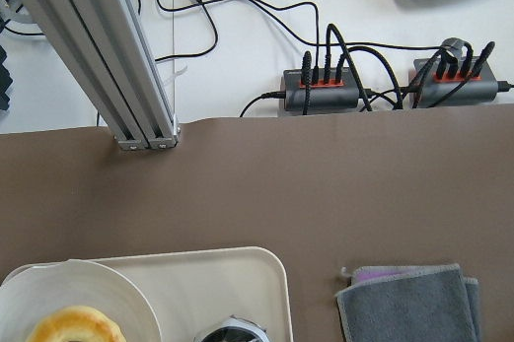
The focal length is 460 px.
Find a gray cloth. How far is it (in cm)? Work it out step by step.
Pixel: (409, 317)
Edge pixels: (344, 334), (479, 331)
Apparent size = sqrt((479 - 344)**2 + (334 - 331)**2) = 135 px
Real size ~ 13.0 cm
Distance = focal length * real size / apparent size = 460 * 13.0 / 135 = 44.3 cm
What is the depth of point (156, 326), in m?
0.457
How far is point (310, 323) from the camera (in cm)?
46.7
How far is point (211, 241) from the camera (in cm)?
49.4
